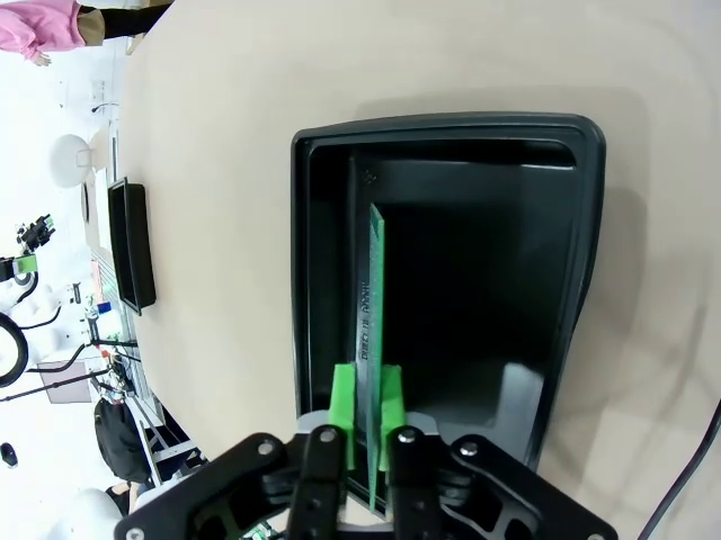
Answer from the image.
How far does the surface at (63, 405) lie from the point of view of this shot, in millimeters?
Approximately 2228 mm.
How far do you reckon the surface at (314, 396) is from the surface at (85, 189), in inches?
My estimate is 91.3 in.
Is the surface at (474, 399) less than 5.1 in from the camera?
Nope
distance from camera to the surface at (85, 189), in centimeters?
That's 186.7 cm.
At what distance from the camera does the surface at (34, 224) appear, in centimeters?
Approximately 134.1 cm.
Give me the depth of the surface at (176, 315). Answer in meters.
About 0.456 m.
